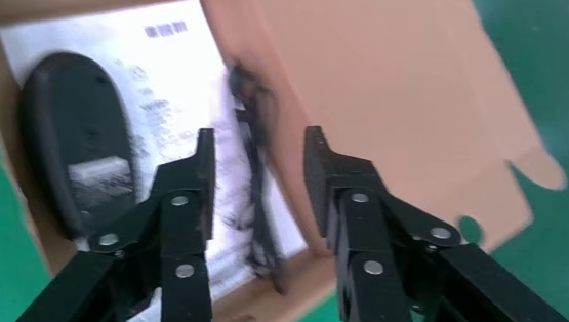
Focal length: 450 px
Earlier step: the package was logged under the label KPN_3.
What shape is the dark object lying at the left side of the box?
It is an elongated oval with a rounded end.
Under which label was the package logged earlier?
The label KPN_3.
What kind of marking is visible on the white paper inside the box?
It has dark printed marks, including a barcode-like block near the top.
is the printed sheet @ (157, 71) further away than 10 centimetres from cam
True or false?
true
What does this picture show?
A black two-fingered gripper hovers over an open cardboard box that holds a dark rounded object, a printed white sheet and a bundled black cable, all on a green surface.
